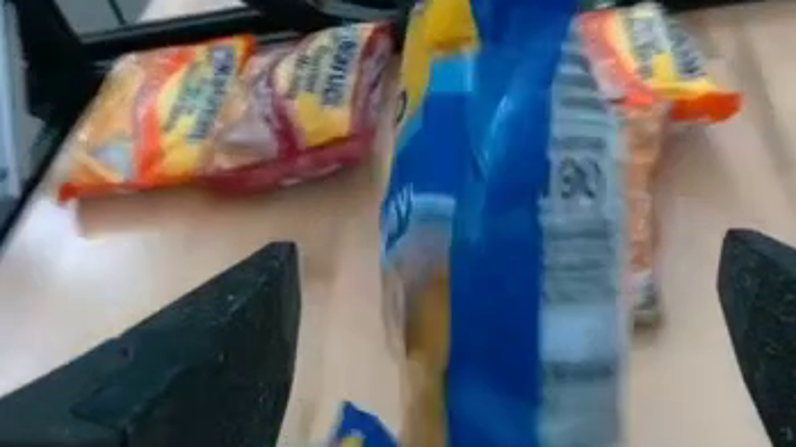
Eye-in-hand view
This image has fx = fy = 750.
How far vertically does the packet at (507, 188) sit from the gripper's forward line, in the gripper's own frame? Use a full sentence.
The up/down move of the end effector in its own frame that lines it up with the packet at (507, 188) is 19 mm up.
